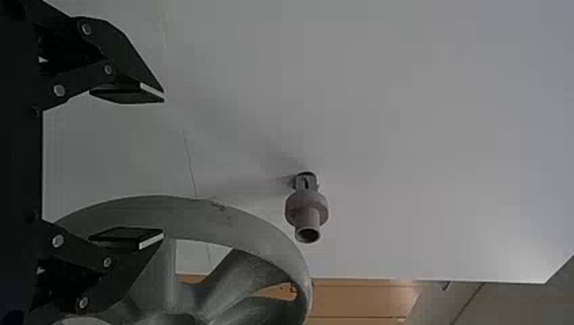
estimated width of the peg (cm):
6.6
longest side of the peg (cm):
11.9
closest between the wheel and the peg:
wheel
